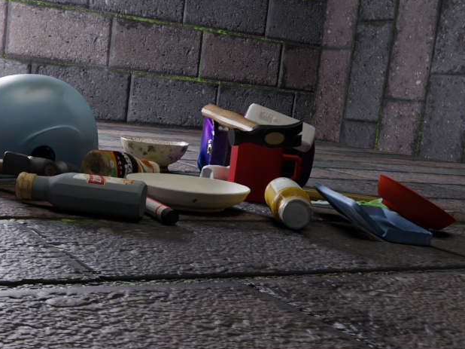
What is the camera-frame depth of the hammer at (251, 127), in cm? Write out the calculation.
Opposite edges: (202, 115), (301, 134)
Real size across the line of sight ≈ 17.2 cm
Apparent size = √((301 - 202)² + (134 - 115)²) = 101 px
Focal length ≈ 690 px
Depth = focal length × real size / apparent size = 690 × 17.2 / 101 = 117.5 cm
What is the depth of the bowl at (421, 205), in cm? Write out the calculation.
Opposite edges: (377, 184), (449, 225)
Real size across the line of sight ≈ 12.1 cm
Apparent size = √((449 - 377)² + (225 - 184)²) = 83 px
Depth = focal length × real size / apparent size = 690 × 12.1 / 83 = 100.6 cm
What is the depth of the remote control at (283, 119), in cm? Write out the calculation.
Opposite edges: (249, 106), (313, 143)
Real size across the line of sight ≈ 14.1 cm
Apparent size = √((313 - 249)² + (143 - 106)²) = 74 px
Depth = focal length × real size / apparent size = 690 × 14.1 / 74 = 131.5 cm
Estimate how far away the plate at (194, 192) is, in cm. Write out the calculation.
Opposite edges: (125, 177), (249, 191)
Real size across the line of sight ≈ 18.3 cm
Apparent size = √((249 - 125)² + (191 - 177)²) = 125 px
Depth = focal length × real size / apparent size = 690 × 18.3 / 125 = 101.0 cm
